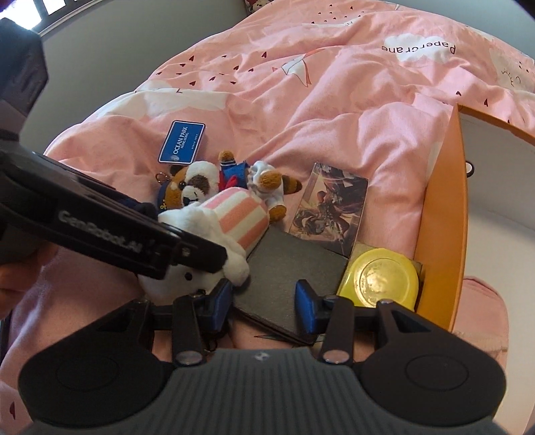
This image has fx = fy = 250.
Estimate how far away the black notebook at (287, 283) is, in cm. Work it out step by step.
Actual size ≈ 7.3 cm
Opposite edges: (268, 329), (307, 240)
Size in the image = √((307 − 268)² + (329 − 240)²) = 97 px
Depth = focal length × actual size ÷ size in the image = 250 × 7.3 ÷ 97 = 18.8 cm
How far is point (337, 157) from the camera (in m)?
0.25
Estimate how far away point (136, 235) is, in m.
0.09
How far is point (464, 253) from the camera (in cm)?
9.2
